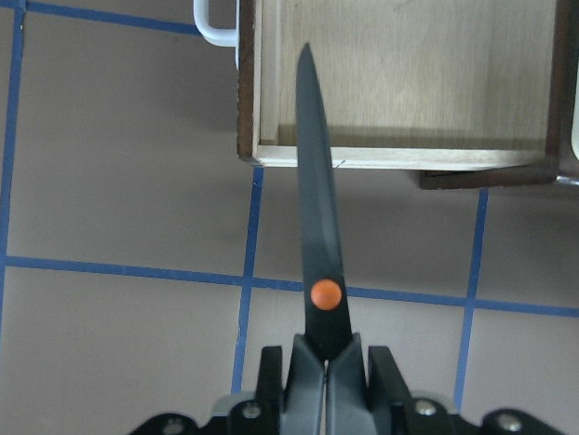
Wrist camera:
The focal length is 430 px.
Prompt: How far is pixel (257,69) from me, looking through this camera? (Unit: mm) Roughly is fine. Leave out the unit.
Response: 263

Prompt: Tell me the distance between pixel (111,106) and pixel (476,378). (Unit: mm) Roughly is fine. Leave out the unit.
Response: 475

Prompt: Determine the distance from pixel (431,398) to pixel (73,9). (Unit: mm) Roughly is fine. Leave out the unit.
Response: 458

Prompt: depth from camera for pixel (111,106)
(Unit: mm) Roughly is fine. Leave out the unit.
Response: 421

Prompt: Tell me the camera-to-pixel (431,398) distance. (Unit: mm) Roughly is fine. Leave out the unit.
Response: 118

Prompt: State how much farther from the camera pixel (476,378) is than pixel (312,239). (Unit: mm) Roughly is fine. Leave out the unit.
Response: 325

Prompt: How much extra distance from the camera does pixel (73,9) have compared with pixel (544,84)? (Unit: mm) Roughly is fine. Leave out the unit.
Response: 95

